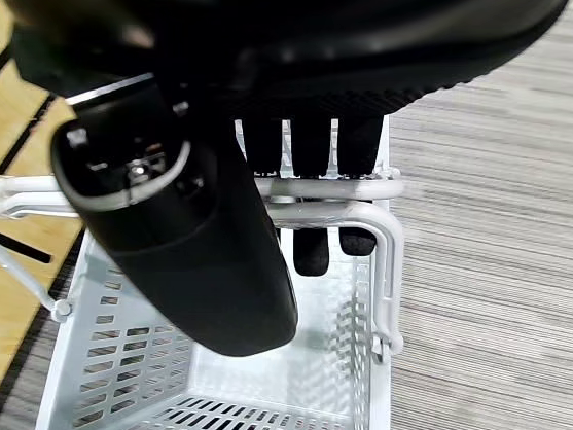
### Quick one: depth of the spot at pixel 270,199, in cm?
11.3

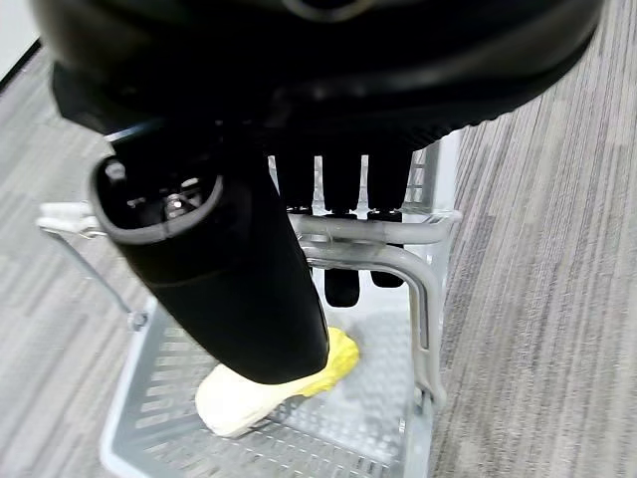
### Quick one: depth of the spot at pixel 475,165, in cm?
69.4

